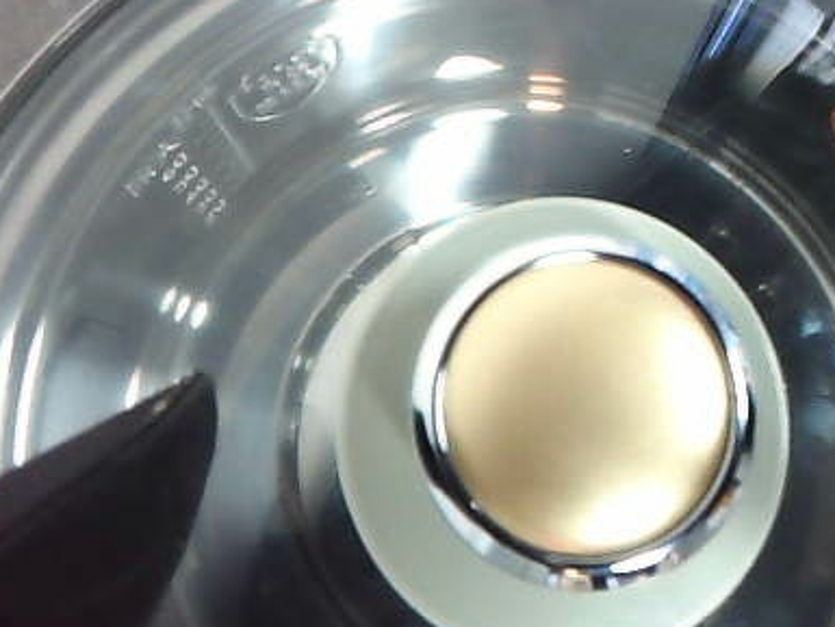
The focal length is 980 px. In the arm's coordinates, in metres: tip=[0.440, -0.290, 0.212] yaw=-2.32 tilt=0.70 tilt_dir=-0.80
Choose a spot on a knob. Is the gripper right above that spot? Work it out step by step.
Knob: at (577, 419)
Going straight down, the gripper lands at: (549, 399)
Offset right in the picture ≈ 0.003 m
Offset up in the picture ≈ -0.004 m
Picture right, in the arm's axes = (cos(yaw), sin(yaw)) = (cos(-2.32), sin(-2.32)) = (-0.681, -0.732)
Picture up, in the arm's axes = (-sin(yaw), cos(yaw)) = (0.732, -0.681)
Move = offset right × picture right + offset up × picture up = 0.003 × (-0.681, -0.732) + (-0.004) × (0.732, -0.681) = (-0.005, 0.001) m
Goal = tip + move = (0.440, -0.290) + (-0.005, 0.001) = (0.435, -0.289) m
Distance to move = √((-0.005)² + 0.001²) = 0.005 m
Lined up (within 0.02 m)? 0.005 < 0.02, so yes
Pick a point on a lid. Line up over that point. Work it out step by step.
Lid: at (276, 178)
Going straight down, the gripper lands at: (549, 399)
Offset right in the picture ≈ -0.060 m
Offset up in the picture ≈ 0.062 m
Picture right, in the arm's axes = (cos(yaw), sin(yaw)) = (cos(-2.32), sin(-2.32)) = (-0.681, -0.732)
Picture up, in the arm's axes = (-sin(yaw), cos(yaw)) = (0.732, -0.681)
Move = offset right × picture right + offset up × picture up = -0.060 × (-0.681, -0.732) + 0.062 × (0.732, -0.681) = (0.086, 0.002) m
Goal = tip + move = (0.440, -0.290) + (0.086, 0.002) = (0.526, -0.288) m
Distance to move = √(0.086² + 0.002²) = 0.086 m
Lined up already (within 0.02 m)? 0.086 ≥ 0.02, so no
